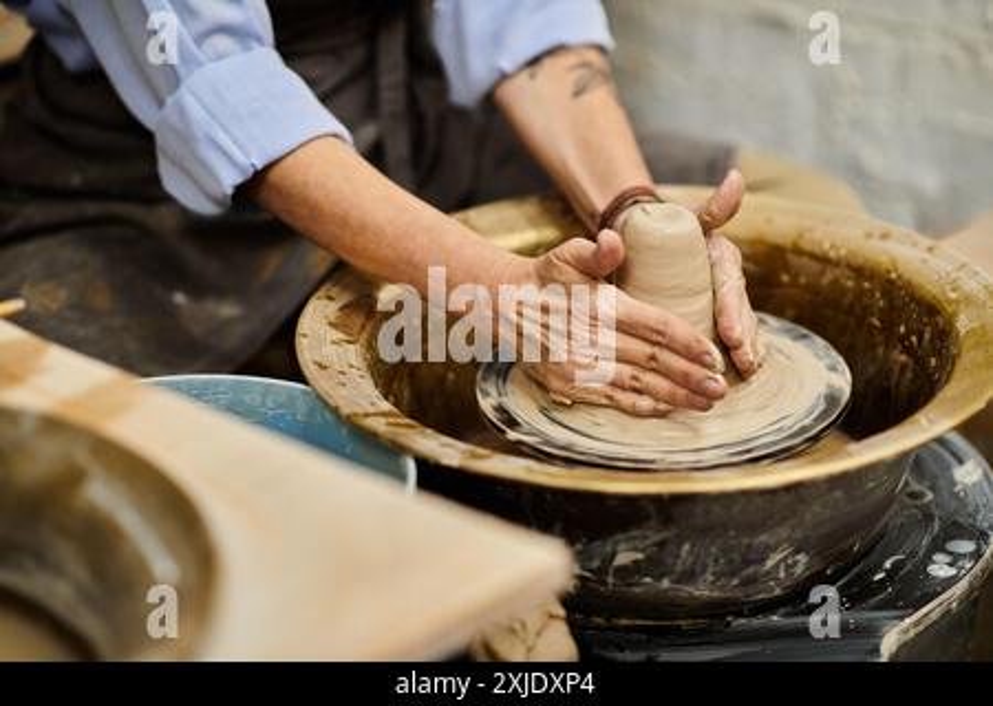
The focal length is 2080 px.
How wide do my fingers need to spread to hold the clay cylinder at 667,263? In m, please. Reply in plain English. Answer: 0.07 m or so.
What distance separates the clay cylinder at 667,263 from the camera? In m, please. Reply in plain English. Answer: About 1.46 m.
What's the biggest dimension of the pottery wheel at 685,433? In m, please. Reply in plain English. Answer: About 0.25 m, I think.
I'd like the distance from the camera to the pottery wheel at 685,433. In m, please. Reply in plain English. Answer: About 1.46 m from the camera.
